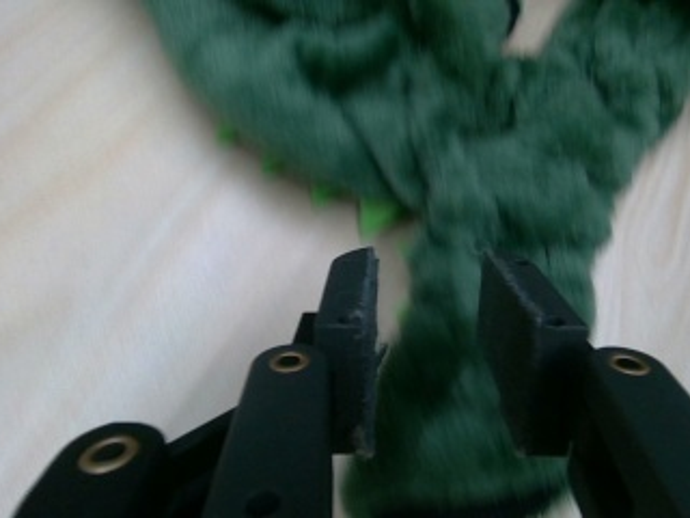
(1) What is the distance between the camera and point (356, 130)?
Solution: 6 inches
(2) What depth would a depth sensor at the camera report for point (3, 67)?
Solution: 7 inches
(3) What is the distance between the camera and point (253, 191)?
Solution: 6 inches
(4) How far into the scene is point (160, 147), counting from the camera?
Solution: 7 inches
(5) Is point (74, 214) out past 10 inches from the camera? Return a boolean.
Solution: false
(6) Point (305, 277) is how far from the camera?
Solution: 6 inches
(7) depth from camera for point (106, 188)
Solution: 6 inches
